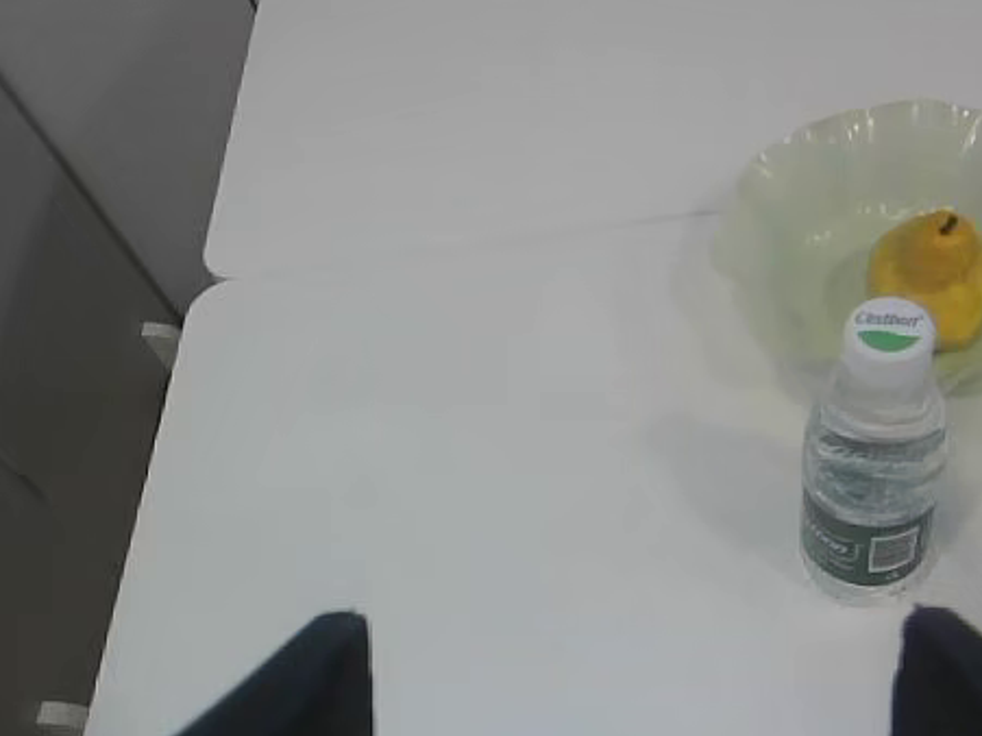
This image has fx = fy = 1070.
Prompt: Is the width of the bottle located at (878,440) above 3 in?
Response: No

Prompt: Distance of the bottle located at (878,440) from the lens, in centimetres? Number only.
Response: 41.2

